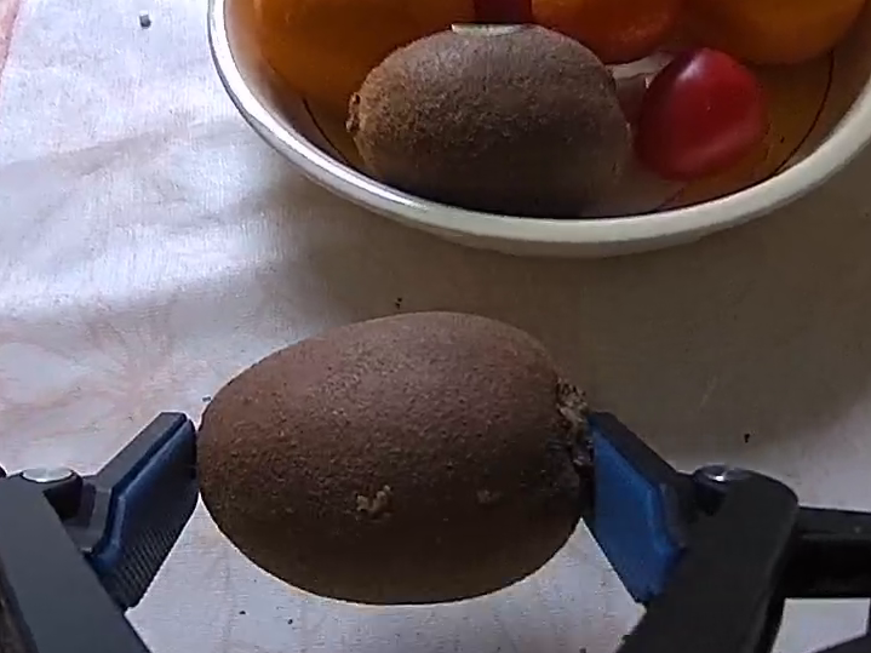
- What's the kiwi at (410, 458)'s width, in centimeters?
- 5.5 cm
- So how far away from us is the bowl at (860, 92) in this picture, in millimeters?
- 209 mm
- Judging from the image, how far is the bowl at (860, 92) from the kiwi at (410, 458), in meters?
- 0.166 m
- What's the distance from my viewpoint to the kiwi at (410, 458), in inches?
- 4.5 in
